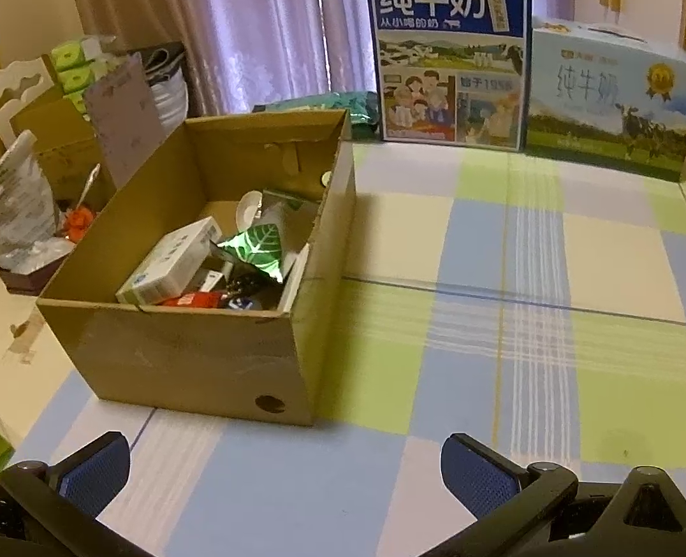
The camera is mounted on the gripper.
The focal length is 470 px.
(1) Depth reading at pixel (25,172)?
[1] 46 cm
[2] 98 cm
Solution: [2]
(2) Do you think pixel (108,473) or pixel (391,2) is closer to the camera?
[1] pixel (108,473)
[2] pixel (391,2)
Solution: [1]
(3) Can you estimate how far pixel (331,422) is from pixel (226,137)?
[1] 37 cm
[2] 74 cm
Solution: [1]
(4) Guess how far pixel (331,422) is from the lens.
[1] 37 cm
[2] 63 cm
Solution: [1]
